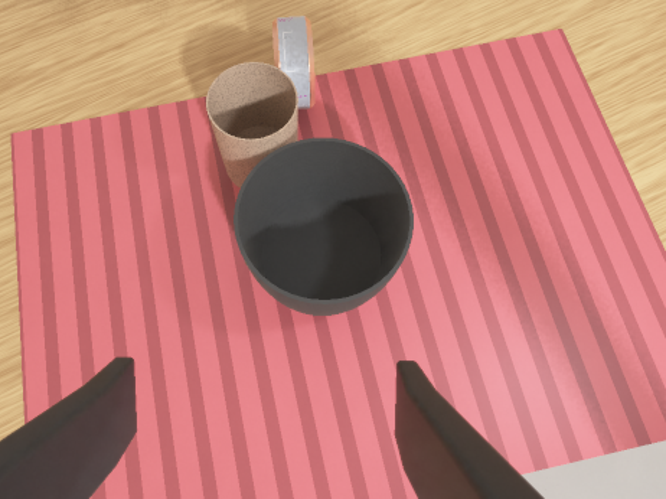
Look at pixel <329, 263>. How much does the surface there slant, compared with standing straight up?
90°
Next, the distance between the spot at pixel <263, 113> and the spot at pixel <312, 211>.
10 cm
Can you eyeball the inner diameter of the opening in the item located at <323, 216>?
13 cm
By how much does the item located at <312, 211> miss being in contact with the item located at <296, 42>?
7 cm
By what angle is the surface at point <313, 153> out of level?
86°
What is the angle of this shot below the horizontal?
70°
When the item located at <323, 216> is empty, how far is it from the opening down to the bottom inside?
9 cm
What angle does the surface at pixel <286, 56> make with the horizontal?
27°
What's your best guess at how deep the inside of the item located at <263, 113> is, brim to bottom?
10 cm
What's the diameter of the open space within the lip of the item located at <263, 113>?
7 cm
